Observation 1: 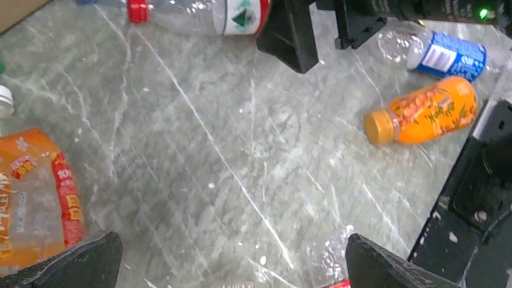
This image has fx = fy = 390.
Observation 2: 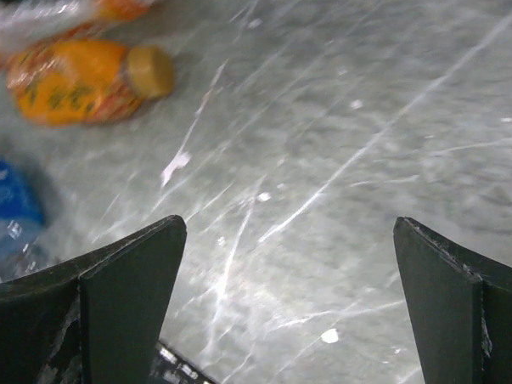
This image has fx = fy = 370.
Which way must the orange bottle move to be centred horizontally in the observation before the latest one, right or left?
left
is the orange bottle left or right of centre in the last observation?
left
